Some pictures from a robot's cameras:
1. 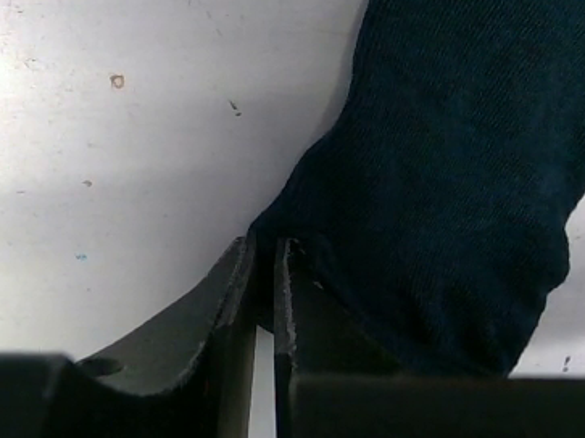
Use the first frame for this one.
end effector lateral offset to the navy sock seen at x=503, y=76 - Right: 0.056 metres.
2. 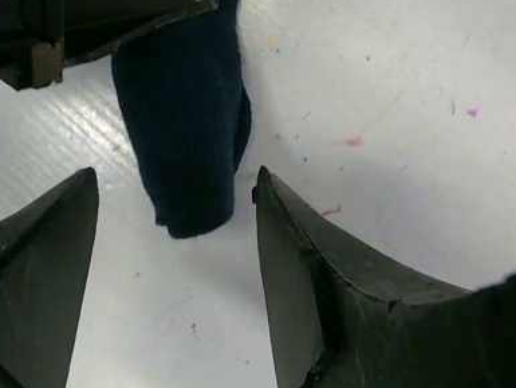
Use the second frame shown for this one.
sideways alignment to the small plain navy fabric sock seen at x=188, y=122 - Right: 0.003 metres.
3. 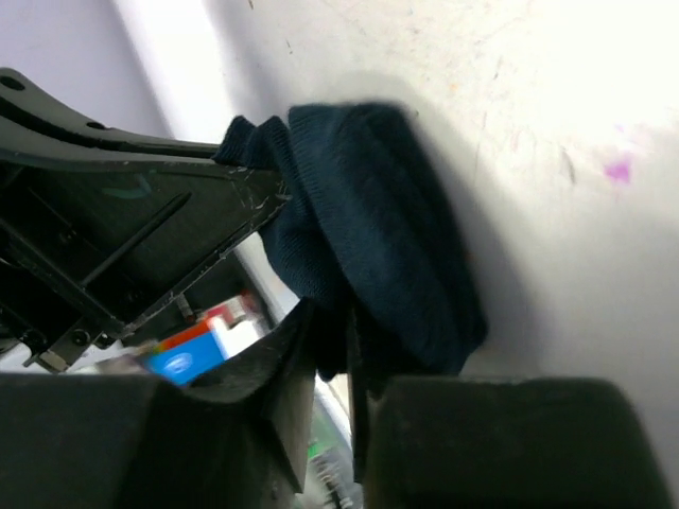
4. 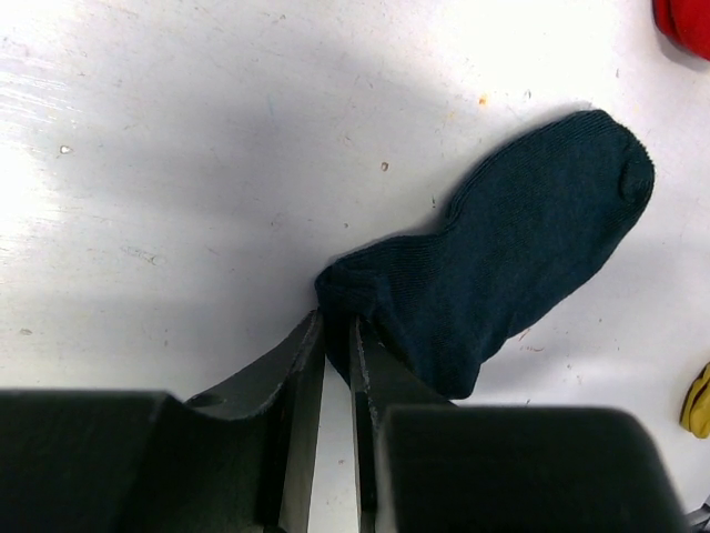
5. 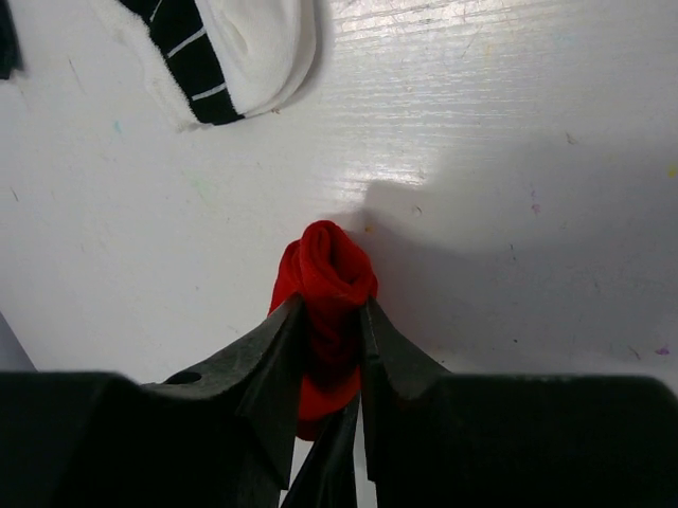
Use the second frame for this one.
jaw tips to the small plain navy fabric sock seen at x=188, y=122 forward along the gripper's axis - 0.030 metres.
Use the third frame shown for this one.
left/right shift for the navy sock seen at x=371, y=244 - Right: 0.011 metres.
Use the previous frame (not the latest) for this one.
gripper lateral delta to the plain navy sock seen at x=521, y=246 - Right: 0.075 metres.
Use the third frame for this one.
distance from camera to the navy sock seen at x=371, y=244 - 0.093 metres.
